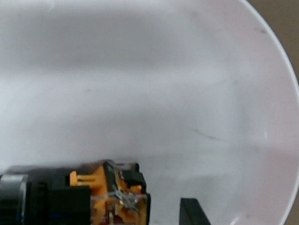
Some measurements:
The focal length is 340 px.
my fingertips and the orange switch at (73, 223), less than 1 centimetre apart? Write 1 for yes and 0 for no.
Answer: 0
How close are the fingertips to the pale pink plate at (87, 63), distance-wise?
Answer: 6.9 centimetres away.
